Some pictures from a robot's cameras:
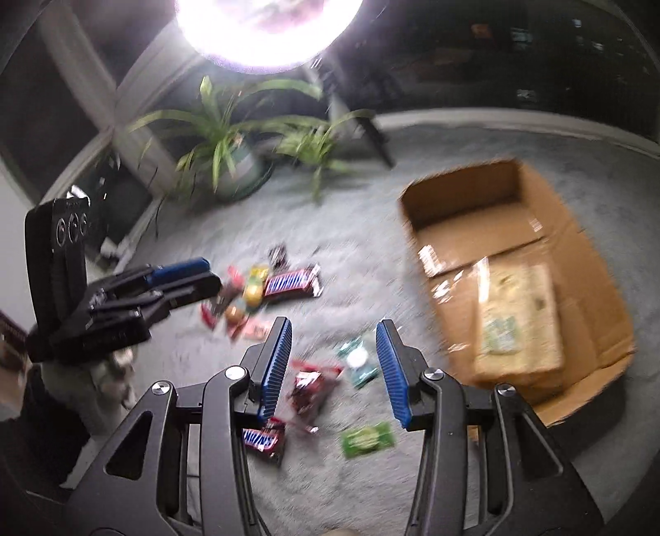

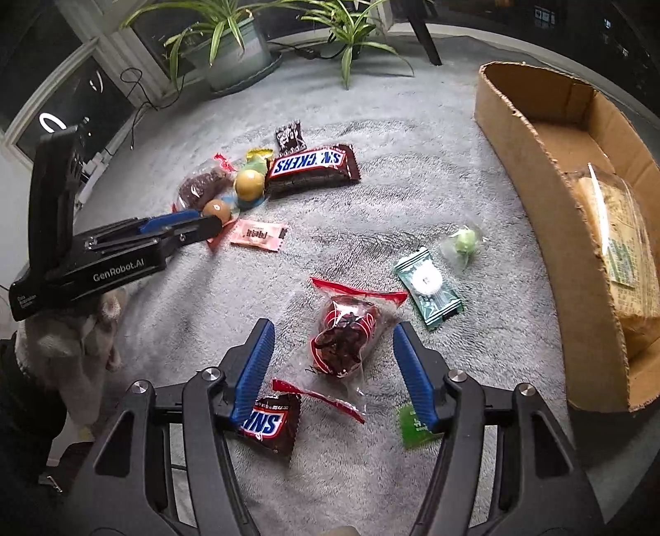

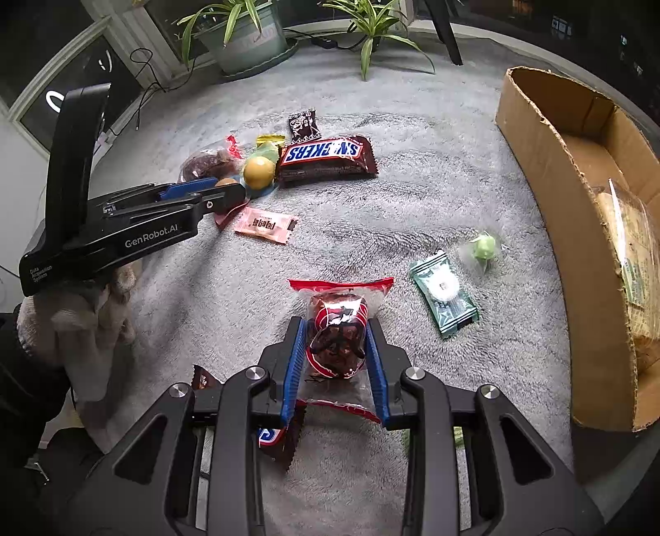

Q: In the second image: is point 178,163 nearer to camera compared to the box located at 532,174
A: Nope.
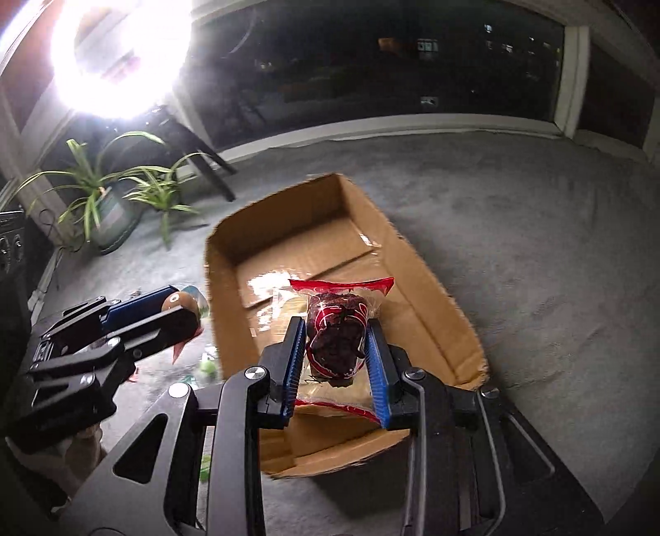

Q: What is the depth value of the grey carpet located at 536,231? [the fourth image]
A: 249 millimeters.
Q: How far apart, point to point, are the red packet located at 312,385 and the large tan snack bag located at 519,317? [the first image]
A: 195 millimeters.
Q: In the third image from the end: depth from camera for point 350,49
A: 233 millimeters.
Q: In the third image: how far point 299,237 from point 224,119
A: 226 millimeters.
